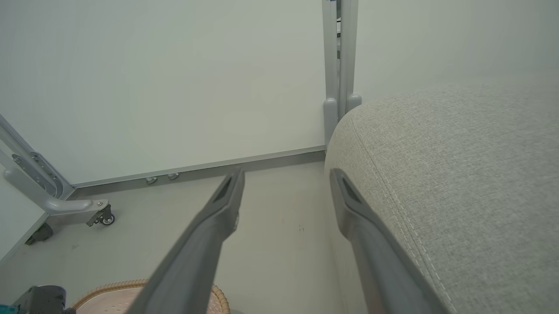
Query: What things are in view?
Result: I can see two gripper fingers, a light fabric-covered piece of furniture, white panels with metal frames, a caster wheel and part of a round woven item.
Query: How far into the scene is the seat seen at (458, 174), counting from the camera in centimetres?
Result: 18.0
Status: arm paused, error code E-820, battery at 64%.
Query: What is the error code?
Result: The error code is E-820.
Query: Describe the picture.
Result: A gripper points down towards a pale floor beside a rounded, fabric-covered piece of furniture, with white metal-framed panels behind.
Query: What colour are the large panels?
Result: White
